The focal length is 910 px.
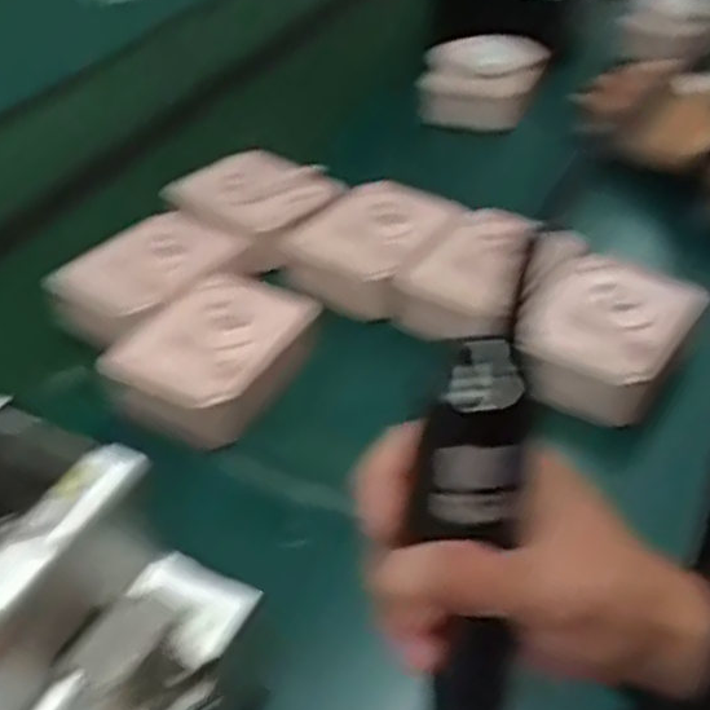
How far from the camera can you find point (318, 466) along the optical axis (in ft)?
1.98

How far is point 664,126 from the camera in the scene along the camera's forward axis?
940 millimetres

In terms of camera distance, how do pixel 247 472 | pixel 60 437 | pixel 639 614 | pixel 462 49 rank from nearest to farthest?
1. pixel 639 614
2. pixel 60 437
3. pixel 247 472
4. pixel 462 49

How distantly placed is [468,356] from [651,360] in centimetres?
38.0

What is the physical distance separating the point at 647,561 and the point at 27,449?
0.888 ft

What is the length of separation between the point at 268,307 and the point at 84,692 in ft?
1.08

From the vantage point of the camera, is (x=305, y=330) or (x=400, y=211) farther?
(x=400, y=211)

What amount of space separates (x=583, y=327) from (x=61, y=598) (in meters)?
0.38

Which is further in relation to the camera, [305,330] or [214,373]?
[305,330]

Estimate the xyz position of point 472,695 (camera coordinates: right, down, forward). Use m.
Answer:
(0.048, 0.139, 0.377)

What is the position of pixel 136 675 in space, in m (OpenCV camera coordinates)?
(-0.093, 0.137, 0.389)

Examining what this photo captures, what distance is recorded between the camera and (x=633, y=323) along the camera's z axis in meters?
0.64

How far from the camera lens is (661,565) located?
34.3 centimetres

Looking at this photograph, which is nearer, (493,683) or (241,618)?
(493,683)

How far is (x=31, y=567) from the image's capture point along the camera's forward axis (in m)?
0.36

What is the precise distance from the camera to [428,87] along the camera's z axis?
37.41 inches

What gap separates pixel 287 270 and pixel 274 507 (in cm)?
23.6

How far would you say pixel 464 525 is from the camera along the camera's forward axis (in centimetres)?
29.7

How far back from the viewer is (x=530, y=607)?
30.1 centimetres

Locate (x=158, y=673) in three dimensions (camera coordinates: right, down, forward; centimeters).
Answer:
(-8.5, 13.7, 39.4)

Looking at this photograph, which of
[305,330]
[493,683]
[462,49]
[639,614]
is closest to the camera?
[639,614]

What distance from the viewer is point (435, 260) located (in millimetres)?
678

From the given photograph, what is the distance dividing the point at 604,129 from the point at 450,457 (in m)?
0.74
